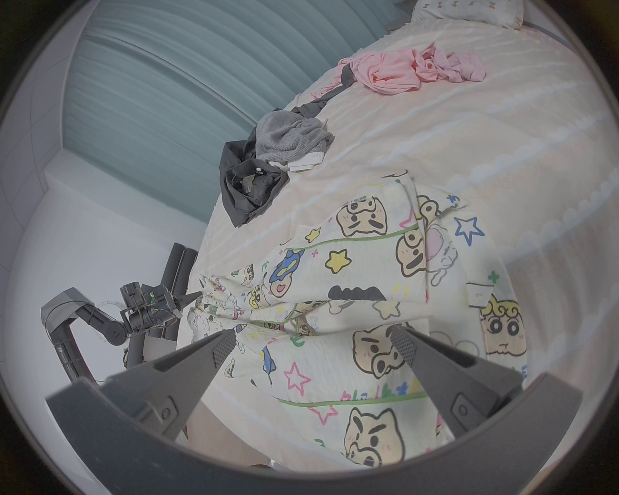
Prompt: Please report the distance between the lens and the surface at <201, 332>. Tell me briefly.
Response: About 34.0 cm from the camera.

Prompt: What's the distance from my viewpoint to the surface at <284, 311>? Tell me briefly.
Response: The surface at <284, 311> sits about 17.8 cm away.

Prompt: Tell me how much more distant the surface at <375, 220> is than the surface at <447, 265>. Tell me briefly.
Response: 3.6 cm, approximately.

